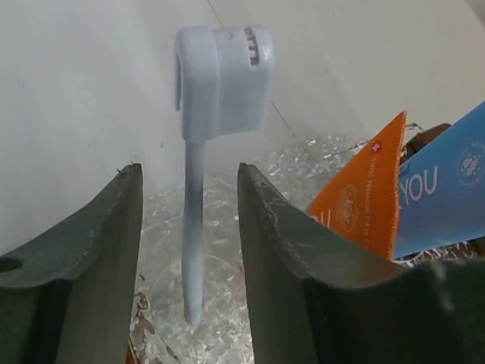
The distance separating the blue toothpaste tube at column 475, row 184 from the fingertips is 0.087 metres.
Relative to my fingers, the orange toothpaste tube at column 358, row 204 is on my right.
